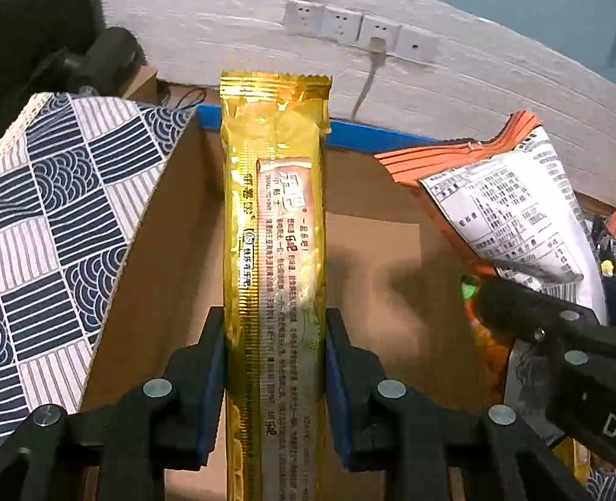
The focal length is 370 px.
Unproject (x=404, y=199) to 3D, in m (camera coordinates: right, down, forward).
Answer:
(0.090, -0.046, 0.338)

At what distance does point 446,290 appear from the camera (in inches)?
11.38

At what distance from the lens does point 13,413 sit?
217mm

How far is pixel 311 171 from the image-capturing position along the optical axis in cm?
11.2

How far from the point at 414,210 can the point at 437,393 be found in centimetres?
17.1

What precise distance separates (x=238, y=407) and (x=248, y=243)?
48mm

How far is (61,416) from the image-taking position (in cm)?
6.2

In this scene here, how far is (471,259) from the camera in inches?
5.21

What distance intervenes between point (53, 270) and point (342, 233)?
0.280 meters

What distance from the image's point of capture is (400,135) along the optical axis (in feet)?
0.915

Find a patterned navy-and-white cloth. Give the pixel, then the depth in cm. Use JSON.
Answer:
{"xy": [31, 238], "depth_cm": 29.8}

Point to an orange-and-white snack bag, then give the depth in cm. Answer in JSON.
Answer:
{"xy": [511, 201], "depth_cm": 11.4}

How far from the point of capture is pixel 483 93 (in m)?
0.773

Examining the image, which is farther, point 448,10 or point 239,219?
point 448,10

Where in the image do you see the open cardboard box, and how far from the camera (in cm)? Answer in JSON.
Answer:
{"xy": [371, 250], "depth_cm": 34.9}

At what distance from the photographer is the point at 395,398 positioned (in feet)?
0.256

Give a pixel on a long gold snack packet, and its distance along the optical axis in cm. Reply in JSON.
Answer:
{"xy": [275, 238], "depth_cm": 10.8}

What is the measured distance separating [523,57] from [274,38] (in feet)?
1.919

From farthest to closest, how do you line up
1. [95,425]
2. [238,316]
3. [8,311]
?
[8,311] → [238,316] → [95,425]

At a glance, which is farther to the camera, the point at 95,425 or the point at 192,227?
the point at 192,227

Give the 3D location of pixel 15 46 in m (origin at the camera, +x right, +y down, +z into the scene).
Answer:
(-0.601, -0.417, 0.507)
